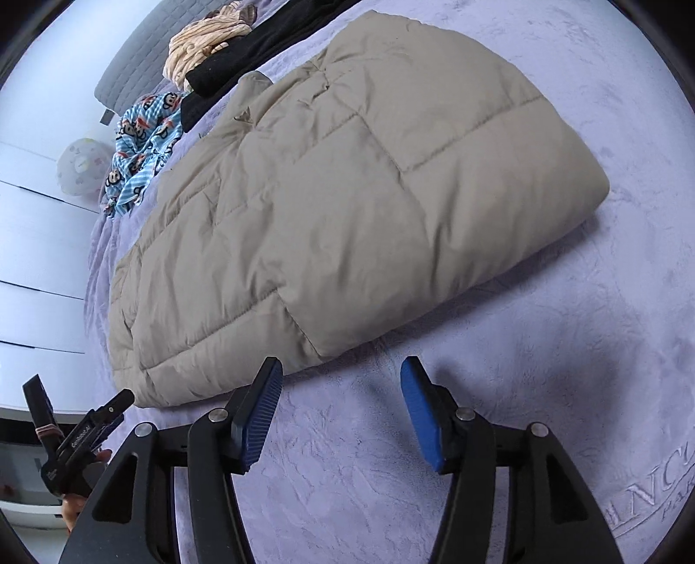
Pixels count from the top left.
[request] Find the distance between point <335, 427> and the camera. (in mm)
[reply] Approx. 162 millimeters.
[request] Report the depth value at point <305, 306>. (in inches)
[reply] Approx. 5.2 inches.
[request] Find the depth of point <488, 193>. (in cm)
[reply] Approx. 8.7 centimeters.
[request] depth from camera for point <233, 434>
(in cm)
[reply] Approx. 7.0 centimeters.
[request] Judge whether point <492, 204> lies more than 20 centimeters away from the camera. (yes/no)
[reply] No.
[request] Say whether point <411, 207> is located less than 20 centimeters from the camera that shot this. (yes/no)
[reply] Yes.
